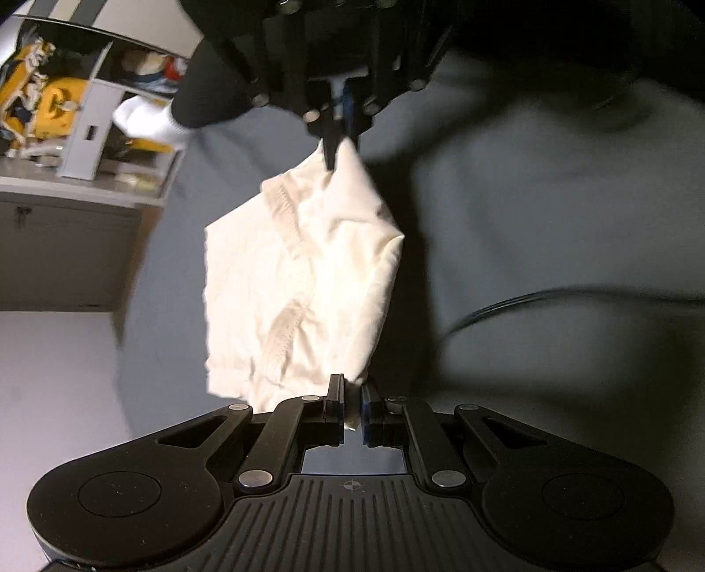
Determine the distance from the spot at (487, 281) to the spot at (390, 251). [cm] 7.5 cm
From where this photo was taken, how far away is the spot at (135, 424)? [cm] 66.2 cm
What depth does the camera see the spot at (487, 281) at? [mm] 193 mm
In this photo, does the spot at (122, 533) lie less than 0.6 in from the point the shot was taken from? No
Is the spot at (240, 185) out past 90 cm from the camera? No
